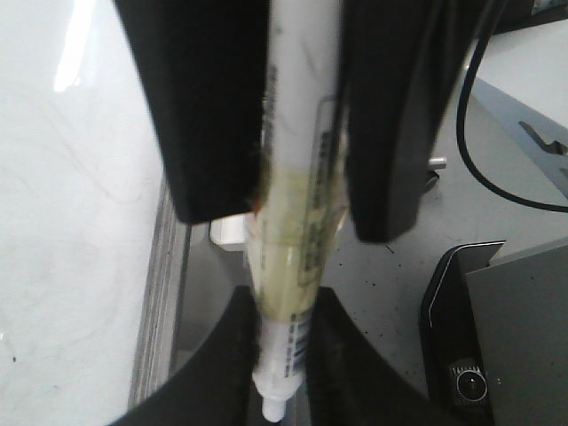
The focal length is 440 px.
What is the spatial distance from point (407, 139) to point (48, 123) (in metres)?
0.202

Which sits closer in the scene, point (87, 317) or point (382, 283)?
point (87, 317)

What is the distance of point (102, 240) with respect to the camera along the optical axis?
0.688 feet

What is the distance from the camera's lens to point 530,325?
668 mm

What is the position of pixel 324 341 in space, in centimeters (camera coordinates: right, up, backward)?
(0.8, -2.9, -8.8)

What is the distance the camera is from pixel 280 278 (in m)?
0.087

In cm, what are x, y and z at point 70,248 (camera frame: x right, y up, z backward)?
(-9.7, -2.4, -20.0)

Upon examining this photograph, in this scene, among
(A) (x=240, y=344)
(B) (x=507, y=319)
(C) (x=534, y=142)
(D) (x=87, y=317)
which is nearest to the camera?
(A) (x=240, y=344)

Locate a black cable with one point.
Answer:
(464, 153)

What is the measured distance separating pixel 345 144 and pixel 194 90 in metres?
0.024

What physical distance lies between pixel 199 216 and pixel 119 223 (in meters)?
0.153

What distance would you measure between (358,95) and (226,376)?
0.050 metres

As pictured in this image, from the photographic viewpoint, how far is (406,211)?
0.070m

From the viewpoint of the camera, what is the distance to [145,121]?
24.7cm

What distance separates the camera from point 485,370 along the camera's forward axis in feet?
2.722

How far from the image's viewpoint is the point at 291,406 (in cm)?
15.5

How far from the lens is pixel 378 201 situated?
0.066 meters

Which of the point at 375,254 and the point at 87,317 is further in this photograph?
the point at 375,254
